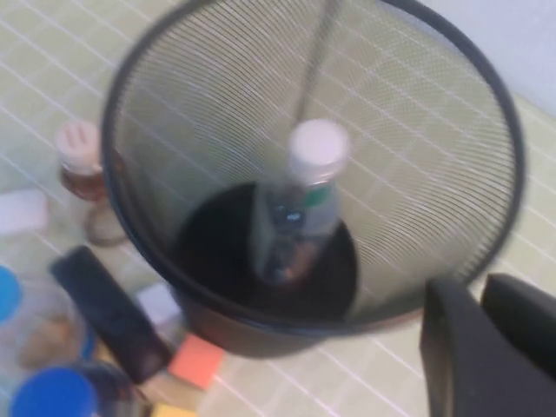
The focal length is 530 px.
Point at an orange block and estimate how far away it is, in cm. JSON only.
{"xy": [195, 362], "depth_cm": 46.3}
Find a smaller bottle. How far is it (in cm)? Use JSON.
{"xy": [78, 138], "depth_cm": 40.8}
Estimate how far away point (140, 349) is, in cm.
47.4
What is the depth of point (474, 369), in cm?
8.2
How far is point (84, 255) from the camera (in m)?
0.497
